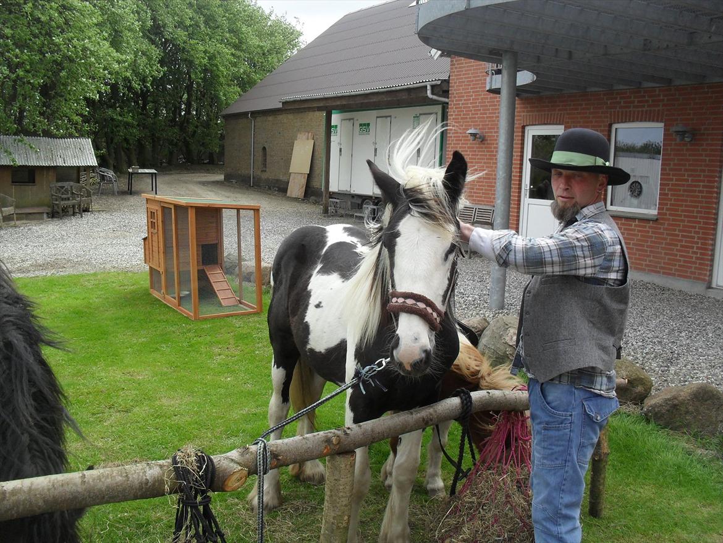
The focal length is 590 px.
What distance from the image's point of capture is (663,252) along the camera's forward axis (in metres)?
9.59

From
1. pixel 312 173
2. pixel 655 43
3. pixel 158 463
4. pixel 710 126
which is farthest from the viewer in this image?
pixel 312 173

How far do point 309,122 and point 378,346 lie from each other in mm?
21865

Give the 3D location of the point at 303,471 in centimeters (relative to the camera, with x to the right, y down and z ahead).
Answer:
(-40, 137, 407)

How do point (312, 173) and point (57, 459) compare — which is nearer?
point (57, 459)

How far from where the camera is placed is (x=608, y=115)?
33.5 ft

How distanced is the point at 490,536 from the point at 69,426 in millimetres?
1957

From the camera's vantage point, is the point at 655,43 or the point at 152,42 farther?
the point at 152,42

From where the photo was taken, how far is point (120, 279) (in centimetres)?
1016

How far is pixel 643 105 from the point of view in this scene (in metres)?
9.70

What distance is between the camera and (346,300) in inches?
111

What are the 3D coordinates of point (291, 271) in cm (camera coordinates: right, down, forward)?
(-47, 0, 394)

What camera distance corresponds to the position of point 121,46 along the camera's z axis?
75.5 feet

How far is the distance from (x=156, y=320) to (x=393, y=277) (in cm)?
629

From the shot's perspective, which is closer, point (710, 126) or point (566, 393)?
point (566, 393)

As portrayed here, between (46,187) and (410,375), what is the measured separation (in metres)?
18.8

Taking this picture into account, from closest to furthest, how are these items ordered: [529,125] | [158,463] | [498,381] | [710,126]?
[158,463] → [498,381] → [710,126] → [529,125]

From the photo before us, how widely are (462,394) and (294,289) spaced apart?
1.44m

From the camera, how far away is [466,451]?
458 centimetres

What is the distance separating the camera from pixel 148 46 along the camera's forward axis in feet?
87.1

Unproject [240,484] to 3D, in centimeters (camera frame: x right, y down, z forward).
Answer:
(-42, 74, 206)

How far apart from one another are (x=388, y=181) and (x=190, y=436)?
3086 mm

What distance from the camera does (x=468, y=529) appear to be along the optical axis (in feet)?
9.51
